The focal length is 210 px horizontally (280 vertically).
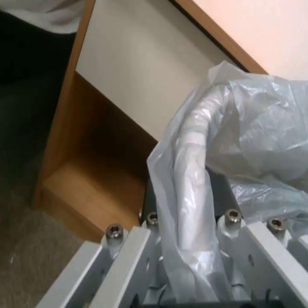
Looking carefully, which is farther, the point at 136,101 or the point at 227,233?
the point at 136,101

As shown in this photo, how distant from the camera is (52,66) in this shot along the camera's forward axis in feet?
1.688

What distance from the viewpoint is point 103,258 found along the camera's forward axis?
9.1 centimetres

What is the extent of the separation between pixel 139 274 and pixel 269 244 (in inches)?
1.98

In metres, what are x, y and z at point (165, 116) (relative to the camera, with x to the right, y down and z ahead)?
(0.020, -0.047, 0.350)

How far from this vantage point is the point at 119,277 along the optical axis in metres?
0.074

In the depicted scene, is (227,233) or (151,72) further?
(151,72)

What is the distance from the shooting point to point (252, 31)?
1.803ft

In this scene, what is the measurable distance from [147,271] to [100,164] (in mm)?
523

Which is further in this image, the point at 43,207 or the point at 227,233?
the point at 43,207

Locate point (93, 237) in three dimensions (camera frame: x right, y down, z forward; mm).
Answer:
(-135, 142, 481)

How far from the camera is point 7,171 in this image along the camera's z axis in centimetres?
50.1

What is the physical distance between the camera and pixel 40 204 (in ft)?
1.580

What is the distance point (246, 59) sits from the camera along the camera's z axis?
0.280 m

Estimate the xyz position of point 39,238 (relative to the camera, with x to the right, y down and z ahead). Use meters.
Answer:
(-0.242, 0.135, 0.454)

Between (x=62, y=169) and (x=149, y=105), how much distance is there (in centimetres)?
28.0

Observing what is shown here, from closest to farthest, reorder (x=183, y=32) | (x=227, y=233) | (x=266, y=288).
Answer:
(x=266, y=288)
(x=227, y=233)
(x=183, y=32)

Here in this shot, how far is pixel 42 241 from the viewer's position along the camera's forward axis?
0.453 metres

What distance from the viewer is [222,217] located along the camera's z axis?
0.101 metres

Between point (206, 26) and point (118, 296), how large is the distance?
28.1cm

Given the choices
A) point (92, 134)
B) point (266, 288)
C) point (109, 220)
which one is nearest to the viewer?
point (266, 288)

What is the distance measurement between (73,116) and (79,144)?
13.0 cm

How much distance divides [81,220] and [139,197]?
0.562 feet
